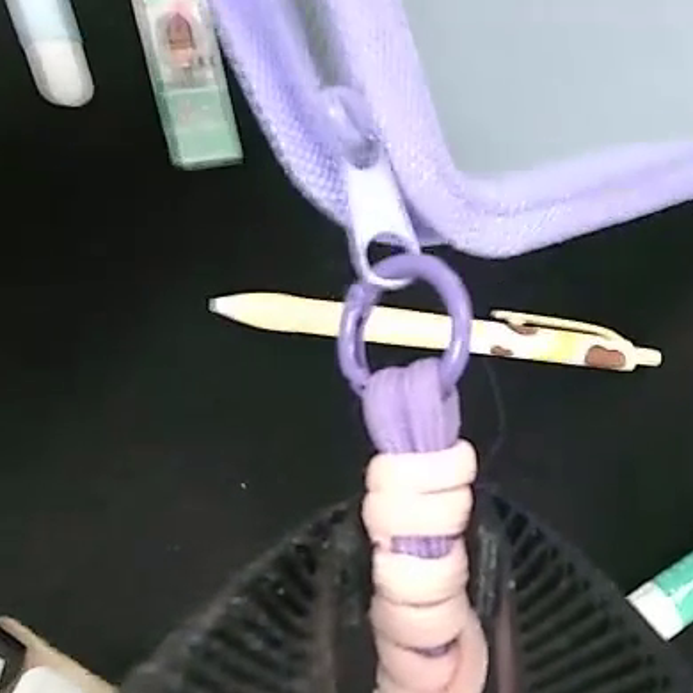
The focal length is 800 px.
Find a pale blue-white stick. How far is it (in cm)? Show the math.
Pixel: (52, 43)
Endpoints: (26, 58), (82, 41)
Size in the image = √((82 − 26)² + (58 − 41)²) = 59 px
Real size ≈ 1.5 cm
Distance = focal length × real size / size in the image = 800 × 1.5 / 59 = 20.3 cm
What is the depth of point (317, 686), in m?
0.10
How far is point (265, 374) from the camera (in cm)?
25.1
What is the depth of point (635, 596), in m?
0.29
